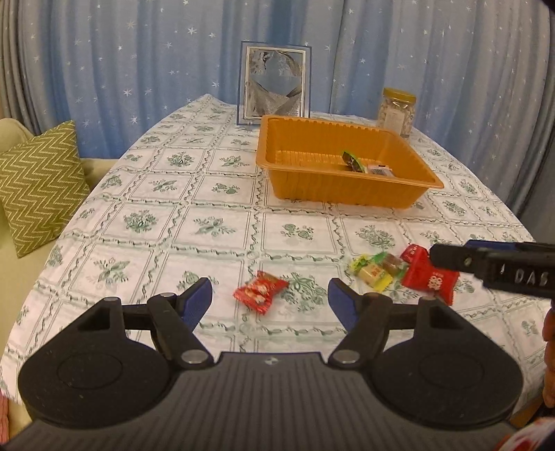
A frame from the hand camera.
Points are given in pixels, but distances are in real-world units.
### How far are the spot at (318,237) and the spot at (245,47) from each other? Answer in a sentence.
The distance is about 50.5 cm.

### Who's closer to the camera, the spot at (454,323) or the spot at (318,237)? Answer in a sentence.
It looks like the spot at (454,323) is nearer.

### Out of the spot at (245,47) and the spot at (110,44), which is closer in? Tell me briefly.
Should be the spot at (245,47).

### I want to know how far the spot at (370,186) is from the camera. Answer in a sentence.
It's roughly 33.0 cm from the lens.

